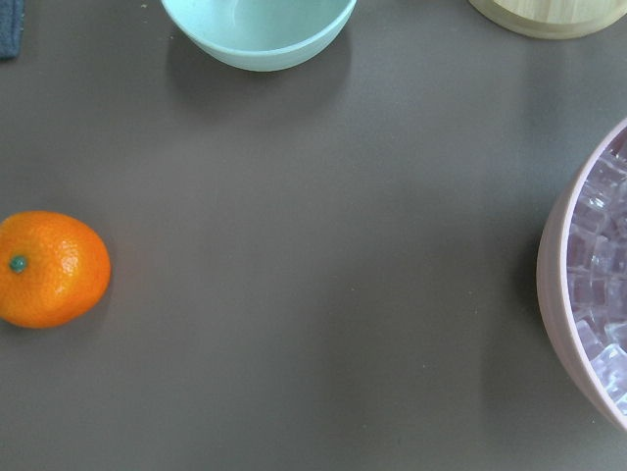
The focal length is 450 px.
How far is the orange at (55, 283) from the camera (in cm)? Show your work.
Physical span: about 6.9 cm
Endpoints: (55, 213), (55, 326)
Apparent span = 326 - 213 = 113 px
Depth = focal length * physical span / apparent span = 450 * 6.9 / 113 = 27.5 cm
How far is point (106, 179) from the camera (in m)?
0.325
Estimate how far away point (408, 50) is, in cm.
33.5
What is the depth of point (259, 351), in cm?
30.1
